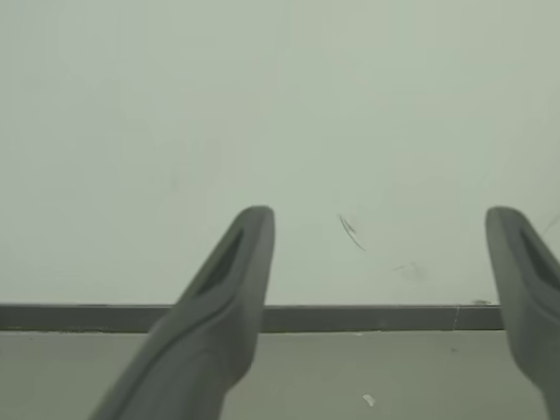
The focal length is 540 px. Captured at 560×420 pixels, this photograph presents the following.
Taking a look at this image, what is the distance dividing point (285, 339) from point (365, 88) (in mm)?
357

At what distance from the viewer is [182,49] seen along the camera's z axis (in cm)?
52.0

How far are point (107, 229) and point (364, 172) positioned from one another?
0.294 m

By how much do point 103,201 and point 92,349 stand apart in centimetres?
20.2

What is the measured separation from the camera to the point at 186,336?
8.3 centimetres

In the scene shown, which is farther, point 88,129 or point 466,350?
point 466,350

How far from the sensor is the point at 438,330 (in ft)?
2.375

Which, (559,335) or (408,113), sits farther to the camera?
(408,113)

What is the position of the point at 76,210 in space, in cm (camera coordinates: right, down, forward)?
(-21.6, -0.2, 64.2)

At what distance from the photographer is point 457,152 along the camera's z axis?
56.4cm

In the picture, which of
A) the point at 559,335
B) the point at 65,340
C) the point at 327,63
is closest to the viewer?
the point at 559,335

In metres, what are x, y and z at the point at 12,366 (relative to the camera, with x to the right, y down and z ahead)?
(-0.301, 0.177, 0.708)

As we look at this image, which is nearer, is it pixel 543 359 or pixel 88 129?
pixel 543 359

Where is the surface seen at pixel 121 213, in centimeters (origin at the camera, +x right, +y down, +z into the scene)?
(-17.0, 0.2, 64.1)

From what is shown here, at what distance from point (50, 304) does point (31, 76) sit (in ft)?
0.998

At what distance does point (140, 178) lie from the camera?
611 millimetres

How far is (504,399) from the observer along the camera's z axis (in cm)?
63.7

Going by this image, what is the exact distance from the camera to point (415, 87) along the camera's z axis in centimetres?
52.1

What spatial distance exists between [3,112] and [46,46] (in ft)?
0.291

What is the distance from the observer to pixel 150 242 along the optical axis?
66.4 centimetres

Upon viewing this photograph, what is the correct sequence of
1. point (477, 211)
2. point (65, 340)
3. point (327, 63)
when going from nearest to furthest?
1. point (327, 63)
2. point (477, 211)
3. point (65, 340)

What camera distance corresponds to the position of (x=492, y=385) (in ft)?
2.142

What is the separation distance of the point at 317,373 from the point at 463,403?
0.178 metres
